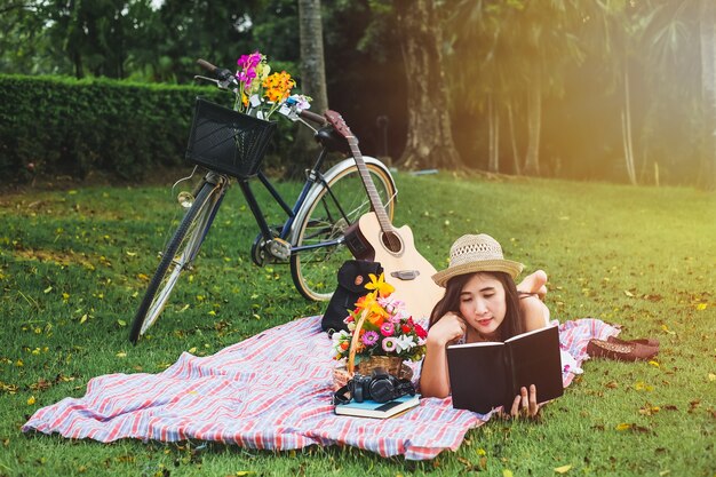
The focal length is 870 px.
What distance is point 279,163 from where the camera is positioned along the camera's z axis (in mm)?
15578

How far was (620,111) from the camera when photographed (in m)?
27.2

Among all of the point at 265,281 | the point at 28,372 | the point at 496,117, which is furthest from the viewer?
the point at 496,117

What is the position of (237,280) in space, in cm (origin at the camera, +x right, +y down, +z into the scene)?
(-114, 40, 816)

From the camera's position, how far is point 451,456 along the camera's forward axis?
3791 millimetres

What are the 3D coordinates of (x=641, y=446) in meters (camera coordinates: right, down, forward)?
(1.26, 0.93, 3.87)

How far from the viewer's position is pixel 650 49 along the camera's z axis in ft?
77.3

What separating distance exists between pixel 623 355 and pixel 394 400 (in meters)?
1.84

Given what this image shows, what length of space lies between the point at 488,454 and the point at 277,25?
71.2ft

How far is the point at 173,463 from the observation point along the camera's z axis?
3.86 meters

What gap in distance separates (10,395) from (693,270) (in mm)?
6740

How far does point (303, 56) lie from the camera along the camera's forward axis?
12594 millimetres

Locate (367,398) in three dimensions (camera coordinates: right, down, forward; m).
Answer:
(0.05, 0.79, 4.29)

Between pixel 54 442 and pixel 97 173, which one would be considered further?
pixel 97 173

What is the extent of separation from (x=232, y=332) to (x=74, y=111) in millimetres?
8117

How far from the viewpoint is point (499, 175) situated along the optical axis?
61.8 feet

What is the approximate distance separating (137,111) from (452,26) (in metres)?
10.0

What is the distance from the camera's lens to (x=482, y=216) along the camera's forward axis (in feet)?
41.5

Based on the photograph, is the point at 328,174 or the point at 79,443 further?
the point at 328,174

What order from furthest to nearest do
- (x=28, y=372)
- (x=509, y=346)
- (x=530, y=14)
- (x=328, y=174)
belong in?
(x=530, y=14) → (x=328, y=174) → (x=28, y=372) → (x=509, y=346)

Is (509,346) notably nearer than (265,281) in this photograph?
Yes

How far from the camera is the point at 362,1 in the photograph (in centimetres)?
2430

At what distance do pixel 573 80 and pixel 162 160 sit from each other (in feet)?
52.5
